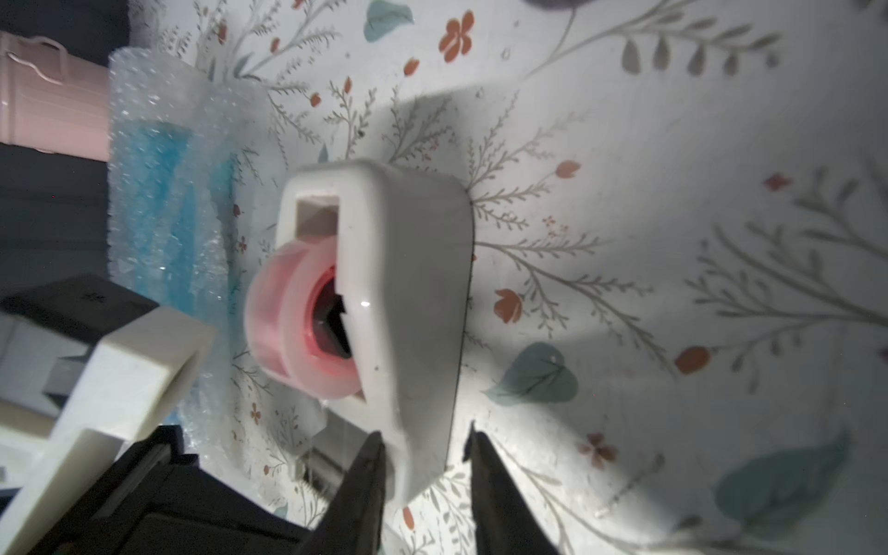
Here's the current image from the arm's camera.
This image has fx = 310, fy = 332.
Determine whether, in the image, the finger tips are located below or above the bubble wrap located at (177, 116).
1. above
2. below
2.

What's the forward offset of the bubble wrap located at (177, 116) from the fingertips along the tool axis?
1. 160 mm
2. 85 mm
1.

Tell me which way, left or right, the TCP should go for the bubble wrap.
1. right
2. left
2.

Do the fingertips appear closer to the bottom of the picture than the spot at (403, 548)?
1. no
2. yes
1.

